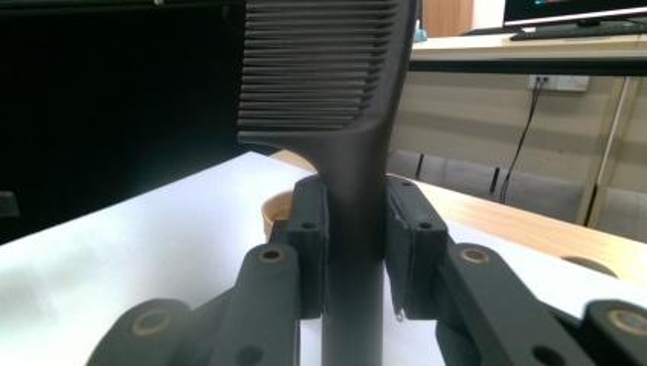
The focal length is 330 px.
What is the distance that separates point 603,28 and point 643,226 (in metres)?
0.749

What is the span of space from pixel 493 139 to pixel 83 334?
148.7 centimetres

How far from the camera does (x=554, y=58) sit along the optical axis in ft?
2.806

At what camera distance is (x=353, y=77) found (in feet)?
0.269

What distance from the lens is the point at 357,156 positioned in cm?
8.3

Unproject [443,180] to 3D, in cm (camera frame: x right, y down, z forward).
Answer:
(70.6, -0.9, 194.4)

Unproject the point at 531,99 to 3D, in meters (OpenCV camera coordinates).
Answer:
(0.788, -0.311, 1.243)

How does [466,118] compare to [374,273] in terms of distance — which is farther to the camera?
[466,118]

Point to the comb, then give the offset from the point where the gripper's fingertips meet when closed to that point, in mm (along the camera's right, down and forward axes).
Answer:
(336,98), offset (-5, -28, -29)

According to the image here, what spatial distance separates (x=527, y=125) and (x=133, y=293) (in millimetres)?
1412

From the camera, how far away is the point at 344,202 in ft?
0.286

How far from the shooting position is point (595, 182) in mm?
1212

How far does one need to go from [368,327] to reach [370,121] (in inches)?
2.32

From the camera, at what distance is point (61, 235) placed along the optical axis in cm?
45.6

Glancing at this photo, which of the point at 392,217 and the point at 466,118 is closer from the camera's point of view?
the point at 392,217

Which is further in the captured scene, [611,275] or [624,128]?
[624,128]

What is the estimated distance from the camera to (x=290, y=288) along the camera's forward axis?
58mm

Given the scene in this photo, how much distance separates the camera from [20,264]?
0.403 metres
